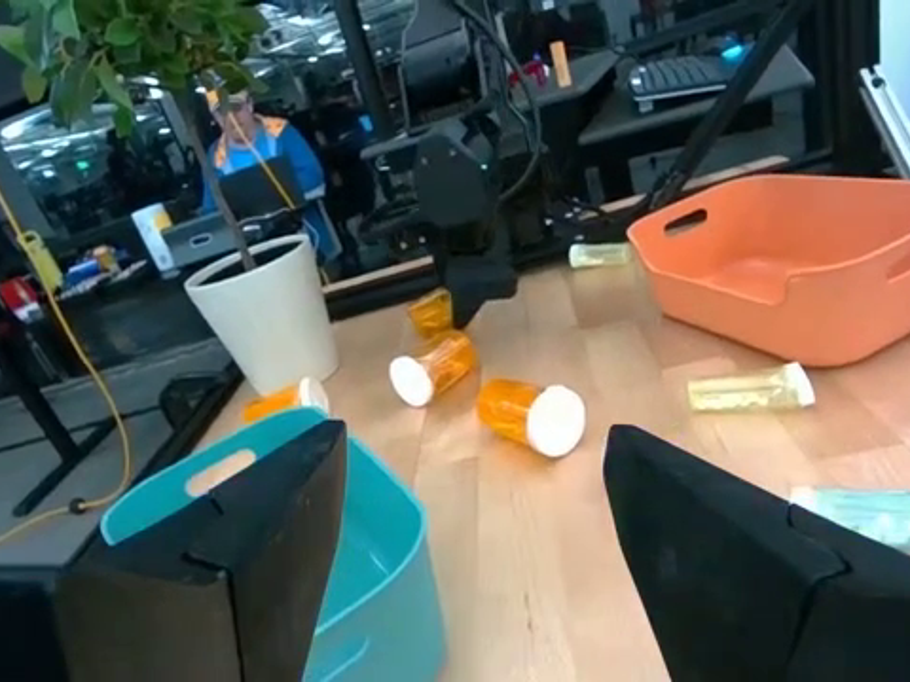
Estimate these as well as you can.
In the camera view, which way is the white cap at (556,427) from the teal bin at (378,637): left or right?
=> right
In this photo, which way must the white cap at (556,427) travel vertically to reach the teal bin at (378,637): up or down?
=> down
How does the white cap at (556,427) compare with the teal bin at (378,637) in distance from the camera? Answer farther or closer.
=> farther
